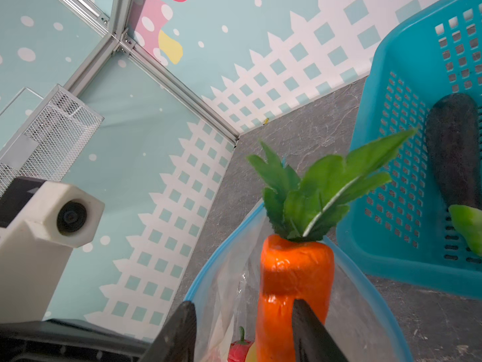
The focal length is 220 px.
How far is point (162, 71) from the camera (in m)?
0.654
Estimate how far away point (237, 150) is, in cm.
70.0
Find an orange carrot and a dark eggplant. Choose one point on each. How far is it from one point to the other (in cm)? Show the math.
Orange carrot: pixel (297, 265), depth ≈ 8.9 cm
Dark eggplant: pixel (452, 118), depth ≈ 22.5 cm
Gap in the image plane ≈ 21.1 cm
Depth gap = 22.5 - 8.9 = 13.6 cm
Distance = √(gap in the image plane² + depth gap²) = √(21.1² + 13.6²) = 25.1 cm
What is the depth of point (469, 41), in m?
0.226
